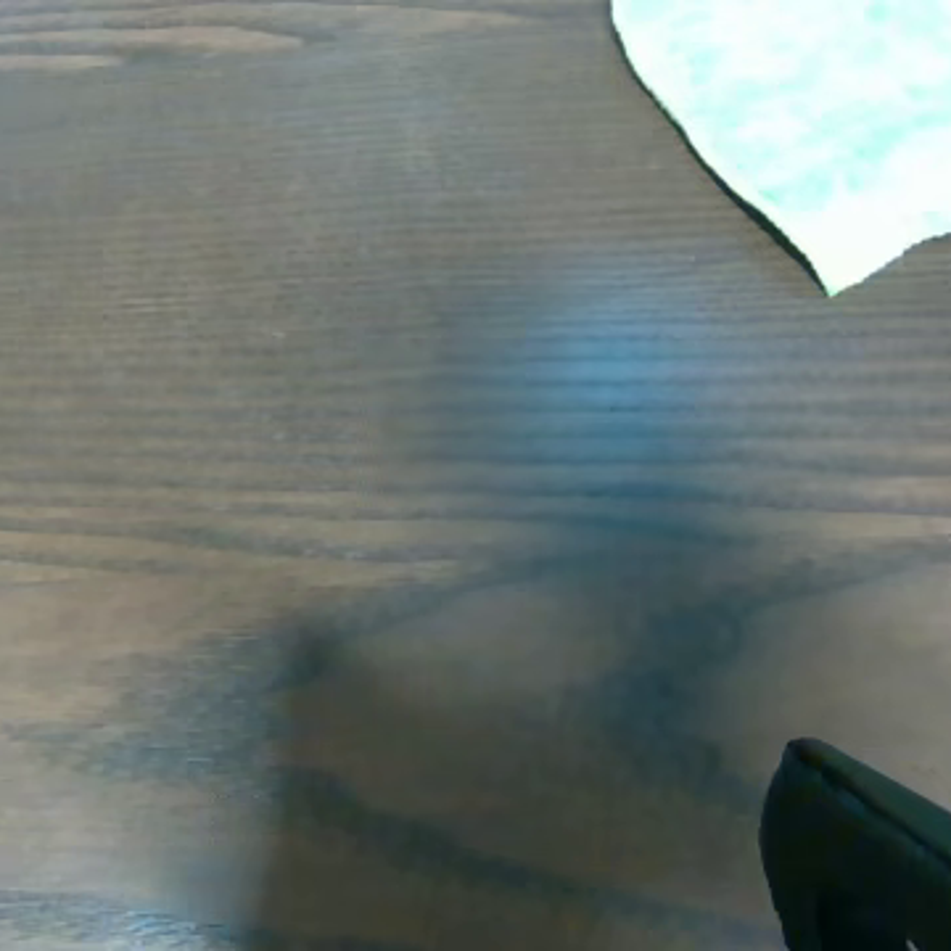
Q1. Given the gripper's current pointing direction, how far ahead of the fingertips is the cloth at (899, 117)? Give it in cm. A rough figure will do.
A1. Something like 19 cm.

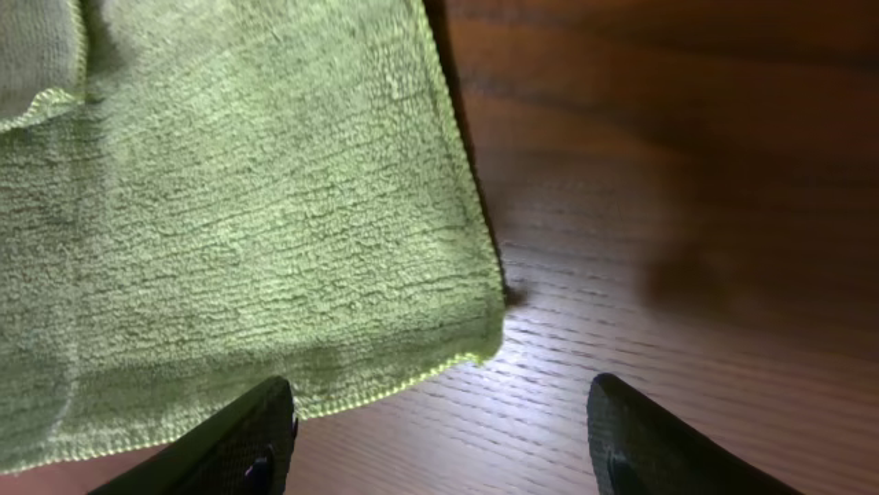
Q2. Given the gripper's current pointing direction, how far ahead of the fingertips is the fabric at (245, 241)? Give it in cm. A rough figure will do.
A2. Something like 6 cm.

